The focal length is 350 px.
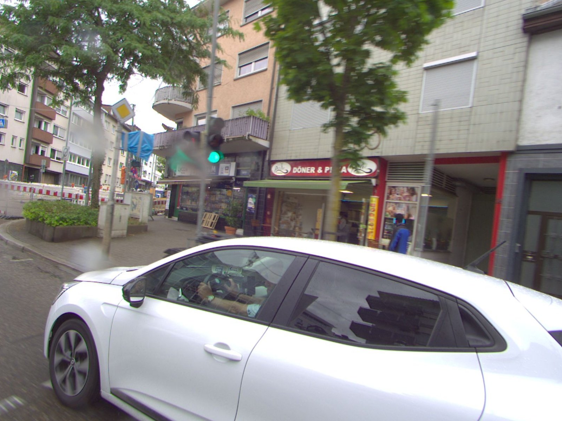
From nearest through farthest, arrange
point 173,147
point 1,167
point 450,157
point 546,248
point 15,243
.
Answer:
1. point 15,243
2. point 546,248
3. point 450,157
4. point 173,147
5. point 1,167

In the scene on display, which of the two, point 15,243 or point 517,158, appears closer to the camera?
point 15,243

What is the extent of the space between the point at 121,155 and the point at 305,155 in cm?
6274

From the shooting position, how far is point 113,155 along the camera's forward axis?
63.7 m

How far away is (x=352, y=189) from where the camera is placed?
15.8 metres

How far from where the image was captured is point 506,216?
31.0 ft

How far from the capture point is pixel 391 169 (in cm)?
1247

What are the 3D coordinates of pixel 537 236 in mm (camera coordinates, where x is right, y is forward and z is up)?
(6630, 9224, -654)

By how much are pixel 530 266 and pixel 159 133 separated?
1932cm

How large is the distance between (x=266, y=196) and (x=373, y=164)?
17.9ft

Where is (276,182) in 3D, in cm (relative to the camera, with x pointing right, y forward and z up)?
(-19, 1333, 102)

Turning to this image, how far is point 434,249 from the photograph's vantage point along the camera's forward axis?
12.4m

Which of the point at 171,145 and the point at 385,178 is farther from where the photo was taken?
the point at 171,145

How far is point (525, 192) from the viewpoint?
9.32 metres

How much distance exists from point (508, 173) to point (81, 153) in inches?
2153

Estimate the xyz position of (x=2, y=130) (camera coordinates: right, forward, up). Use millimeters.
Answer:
(-29666, 36108, 8183)

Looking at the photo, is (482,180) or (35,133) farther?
(35,133)

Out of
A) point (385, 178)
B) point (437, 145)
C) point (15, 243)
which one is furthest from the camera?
point (385, 178)

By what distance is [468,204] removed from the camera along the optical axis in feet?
47.2

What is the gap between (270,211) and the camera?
16042 millimetres

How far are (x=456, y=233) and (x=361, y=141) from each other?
10.4 meters

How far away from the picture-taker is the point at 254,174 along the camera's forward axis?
1681 cm

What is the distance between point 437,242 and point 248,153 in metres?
9.38
